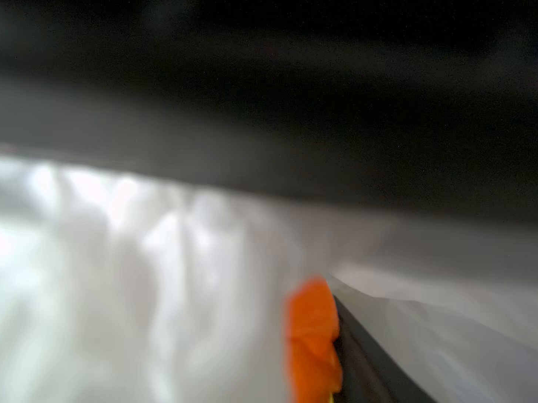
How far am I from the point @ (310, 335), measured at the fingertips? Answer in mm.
Roughly 42 mm

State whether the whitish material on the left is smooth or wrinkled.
It looks wrinkled.

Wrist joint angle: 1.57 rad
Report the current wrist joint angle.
1.57 rad

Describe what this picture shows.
A blurry close-up shows a wide dark band across the top, crinkled whitish material below it, and a small bright orange object beside something dark at the bottom.

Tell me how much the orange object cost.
I can't tell its price from the photo.

